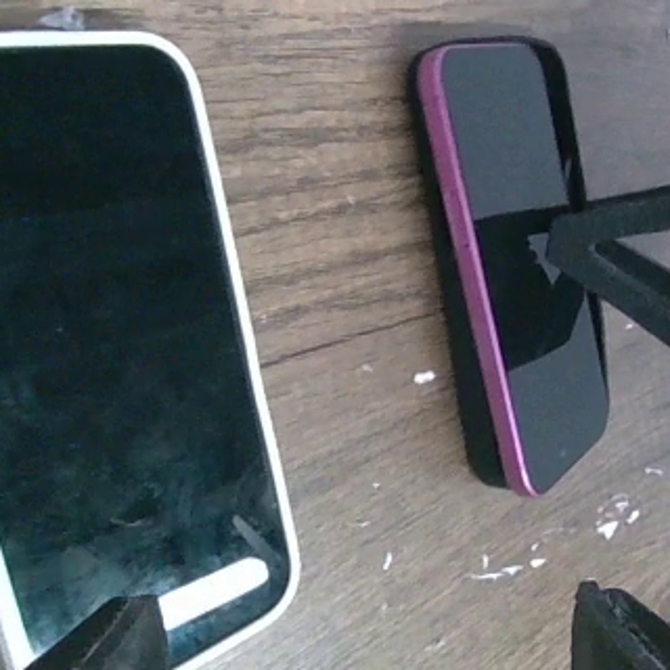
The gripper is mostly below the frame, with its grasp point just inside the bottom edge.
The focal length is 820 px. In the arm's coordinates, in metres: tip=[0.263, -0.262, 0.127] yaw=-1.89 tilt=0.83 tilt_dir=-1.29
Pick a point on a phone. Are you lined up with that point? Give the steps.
Phone: pixel (42, 176)
Where the gripper would land, going straight down: (32, 506)
Offset right in the picture: about 0.002 m
Offset up in the picture: about 0.070 m
Picture right, in the arm's axes = (cos(yaw), sin(yaw)) = (cos(-1.89), sin(-1.89)) = (-0.314, -0.949)
Picture up, in the arm's axes = (-sin(yaw), cos(yaw)) = (0.949, -0.314)
Move = offset right * picture right + offset up * picture up = 0.002 * (-0.314, -0.949) + 0.070 * (0.949, -0.314) = (0.066, -0.024) m
New position = tip + move = (0.263, -0.262) + (0.066, -0.024) = (0.329, -0.286) m
Distance to move = sqrt(0.066^2 + (-0.024)^2) = 0.070 m
Lined up (within 0.02 m)? 0.070 >= 0.02, so no
